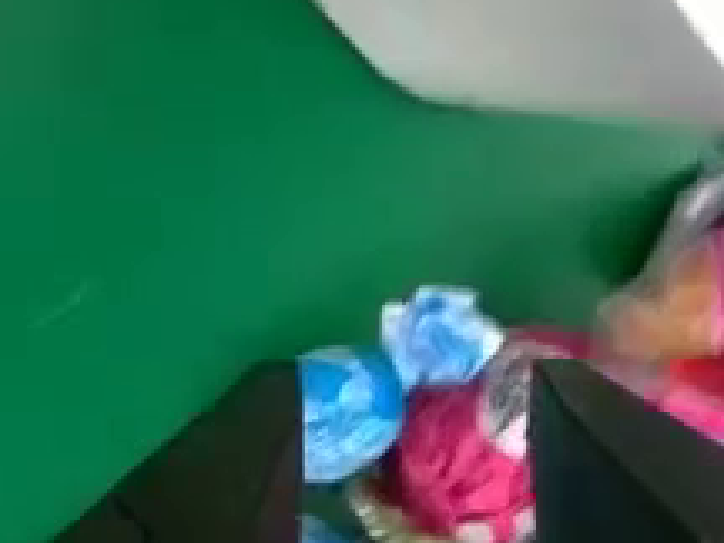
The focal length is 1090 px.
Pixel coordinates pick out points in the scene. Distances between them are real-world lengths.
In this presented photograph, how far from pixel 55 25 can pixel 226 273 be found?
0.047m

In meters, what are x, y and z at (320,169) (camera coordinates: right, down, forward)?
(-0.007, -0.017, 0.179)

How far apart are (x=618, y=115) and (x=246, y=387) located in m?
0.069

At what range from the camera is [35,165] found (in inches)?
6.26

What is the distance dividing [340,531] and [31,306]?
0.061m

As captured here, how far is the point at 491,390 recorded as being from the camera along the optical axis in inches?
6.88

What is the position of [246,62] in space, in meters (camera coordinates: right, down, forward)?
(-0.019, -0.034, 0.172)

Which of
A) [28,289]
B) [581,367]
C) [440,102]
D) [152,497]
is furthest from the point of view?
[440,102]

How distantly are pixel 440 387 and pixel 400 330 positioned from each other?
11 millimetres

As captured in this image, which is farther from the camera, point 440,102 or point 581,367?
point 440,102

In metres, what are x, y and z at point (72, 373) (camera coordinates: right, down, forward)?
(-0.045, 0.016, 0.164)

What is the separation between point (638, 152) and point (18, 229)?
0.378 feet

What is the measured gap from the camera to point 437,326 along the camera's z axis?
175 mm

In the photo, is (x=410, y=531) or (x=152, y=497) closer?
(x=152, y=497)

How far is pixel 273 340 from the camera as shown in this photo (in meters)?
0.179

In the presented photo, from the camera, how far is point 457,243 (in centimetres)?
19.2

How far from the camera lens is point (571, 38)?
127 mm

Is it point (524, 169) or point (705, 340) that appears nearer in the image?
point (705, 340)

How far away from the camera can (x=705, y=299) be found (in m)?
0.174

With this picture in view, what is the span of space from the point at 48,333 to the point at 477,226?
7.7cm

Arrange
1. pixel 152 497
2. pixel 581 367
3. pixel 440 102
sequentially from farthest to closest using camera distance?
1. pixel 440 102
2. pixel 581 367
3. pixel 152 497

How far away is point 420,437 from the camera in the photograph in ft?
0.564

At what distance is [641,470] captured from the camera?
80 mm
